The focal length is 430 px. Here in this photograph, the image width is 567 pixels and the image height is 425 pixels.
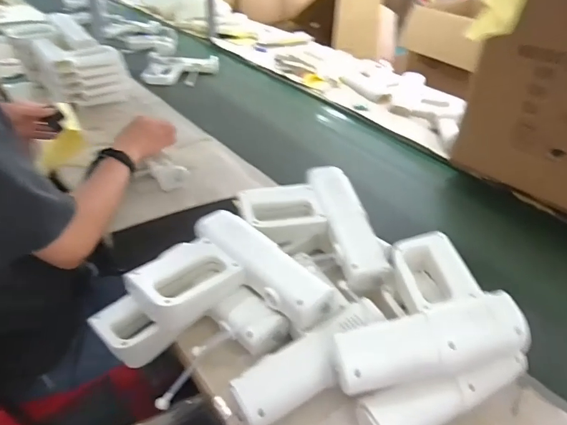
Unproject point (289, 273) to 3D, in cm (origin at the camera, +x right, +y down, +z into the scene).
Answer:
(0.7, 7.9, 56.2)

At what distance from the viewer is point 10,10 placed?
215.3cm

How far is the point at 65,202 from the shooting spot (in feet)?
2.21

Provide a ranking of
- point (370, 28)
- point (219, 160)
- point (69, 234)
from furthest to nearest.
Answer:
point (370, 28)
point (219, 160)
point (69, 234)

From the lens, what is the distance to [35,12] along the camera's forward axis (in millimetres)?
2271

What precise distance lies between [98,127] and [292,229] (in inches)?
26.56

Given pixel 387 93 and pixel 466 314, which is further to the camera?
pixel 387 93

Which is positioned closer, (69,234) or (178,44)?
(69,234)

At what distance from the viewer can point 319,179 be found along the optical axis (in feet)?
2.31

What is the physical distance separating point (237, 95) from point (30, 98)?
62.1cm

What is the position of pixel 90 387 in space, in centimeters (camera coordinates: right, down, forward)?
(-42.5, 38.6, 97.0)

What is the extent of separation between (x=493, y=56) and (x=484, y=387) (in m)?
0.60

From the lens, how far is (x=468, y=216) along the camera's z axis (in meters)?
0.90

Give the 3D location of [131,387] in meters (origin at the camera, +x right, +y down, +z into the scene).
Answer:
(-0.369, 0.424, 1.063)

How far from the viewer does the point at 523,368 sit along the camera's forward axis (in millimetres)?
518

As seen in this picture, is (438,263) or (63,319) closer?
(438,263)

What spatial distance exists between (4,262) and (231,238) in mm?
307

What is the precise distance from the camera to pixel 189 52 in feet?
5.27

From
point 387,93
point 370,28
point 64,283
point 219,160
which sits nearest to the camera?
point 64,283

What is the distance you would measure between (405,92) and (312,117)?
29.4 cm

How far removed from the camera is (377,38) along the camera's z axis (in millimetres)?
2242

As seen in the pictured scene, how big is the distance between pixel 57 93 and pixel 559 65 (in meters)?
1.28

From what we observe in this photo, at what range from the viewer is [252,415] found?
477 mm
